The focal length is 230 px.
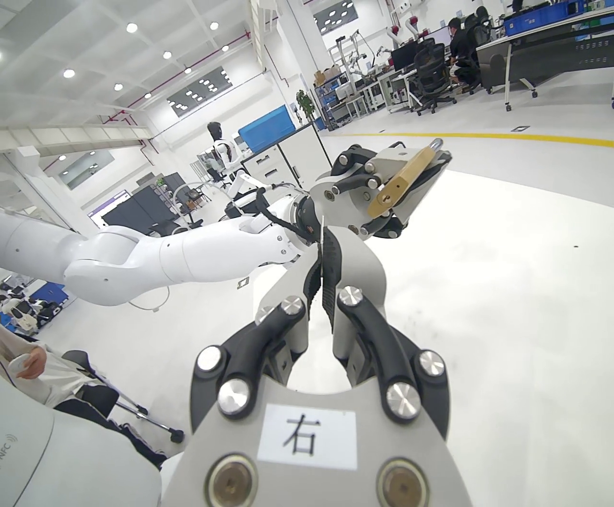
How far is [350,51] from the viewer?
5840 mm

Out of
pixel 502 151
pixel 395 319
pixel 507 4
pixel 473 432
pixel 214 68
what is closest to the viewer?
pixel 473 432

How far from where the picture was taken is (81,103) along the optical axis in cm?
442.4

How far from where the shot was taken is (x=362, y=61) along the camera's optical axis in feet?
19.190

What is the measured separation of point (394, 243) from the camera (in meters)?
0.476

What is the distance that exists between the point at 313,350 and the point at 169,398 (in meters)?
1.981

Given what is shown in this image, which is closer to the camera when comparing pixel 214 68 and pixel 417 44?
pixel 417 44

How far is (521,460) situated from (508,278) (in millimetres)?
207

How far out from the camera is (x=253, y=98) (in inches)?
254.17

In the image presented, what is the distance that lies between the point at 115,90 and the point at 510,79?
7.547m

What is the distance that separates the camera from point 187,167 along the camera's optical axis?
251.96 inches

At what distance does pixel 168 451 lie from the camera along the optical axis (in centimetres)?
127.1

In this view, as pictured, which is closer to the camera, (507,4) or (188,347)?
(188,347)

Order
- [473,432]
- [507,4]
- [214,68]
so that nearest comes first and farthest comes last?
[473,432]
[507,4]
[214,68]

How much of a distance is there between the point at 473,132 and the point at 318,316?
320.3cm

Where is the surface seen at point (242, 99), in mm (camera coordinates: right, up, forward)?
(-1910, 3926, 6377)

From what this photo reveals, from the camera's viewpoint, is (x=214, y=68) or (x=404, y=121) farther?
(x=214, y=68)

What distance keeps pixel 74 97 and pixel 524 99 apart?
7869 millimetres

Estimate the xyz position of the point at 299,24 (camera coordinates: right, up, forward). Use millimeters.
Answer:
(-233, 4874, 4990)

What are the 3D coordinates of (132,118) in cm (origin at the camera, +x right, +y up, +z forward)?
(-479.9, 318.3, 578.9)

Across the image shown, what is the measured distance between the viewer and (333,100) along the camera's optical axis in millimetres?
6049

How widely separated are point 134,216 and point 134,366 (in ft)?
8.614

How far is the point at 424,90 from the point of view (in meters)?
4.277
